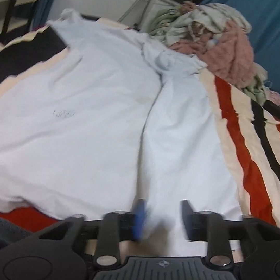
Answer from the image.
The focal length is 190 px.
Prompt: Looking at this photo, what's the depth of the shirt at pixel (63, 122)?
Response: Its depth is about 24.0 centimeters.

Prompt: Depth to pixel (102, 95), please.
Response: It's about 31.2 centimeters away.

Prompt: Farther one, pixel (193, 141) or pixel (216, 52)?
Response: It would be pixel (216, 52).

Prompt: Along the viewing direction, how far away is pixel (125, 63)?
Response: I'd estimate 42.7 centimeters.

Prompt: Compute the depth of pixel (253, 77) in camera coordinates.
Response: 126.7 centimeters, roughly.

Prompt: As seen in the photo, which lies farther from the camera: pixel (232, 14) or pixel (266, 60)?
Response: That's pixel (266, 60).

